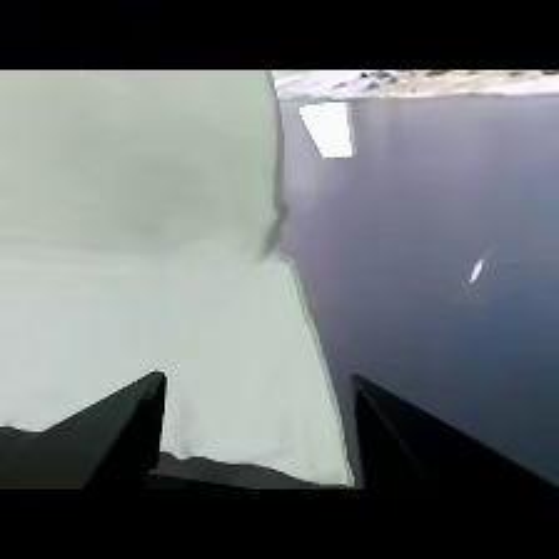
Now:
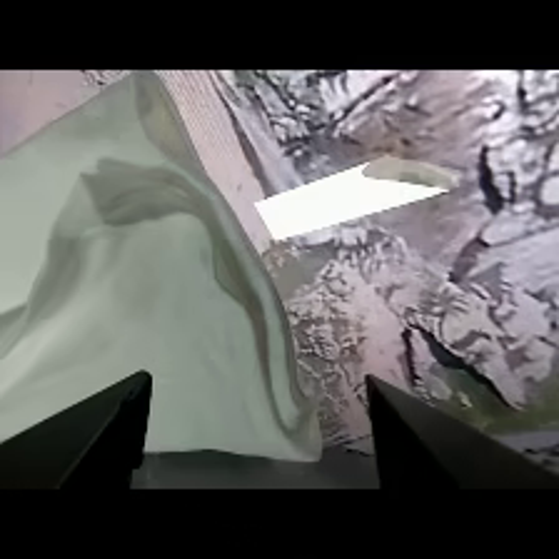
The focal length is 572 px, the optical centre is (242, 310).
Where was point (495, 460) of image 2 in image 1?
on the gripper
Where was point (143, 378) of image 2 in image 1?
on the gripper
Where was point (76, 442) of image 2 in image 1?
on the gripper
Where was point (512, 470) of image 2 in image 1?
on the gripper
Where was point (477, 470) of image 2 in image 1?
on the gripper
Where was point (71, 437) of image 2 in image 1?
on the gripper
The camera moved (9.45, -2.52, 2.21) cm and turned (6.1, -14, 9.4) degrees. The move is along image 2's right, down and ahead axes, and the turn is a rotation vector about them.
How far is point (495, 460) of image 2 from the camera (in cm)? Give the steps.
Match in image 1: it moves with the camera, so can't triangulate
Depth: about 10.6 cm
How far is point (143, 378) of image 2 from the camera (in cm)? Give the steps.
Match in image 1: it moves with the camera, so can't triangulate
Depth: about 16.2 cm
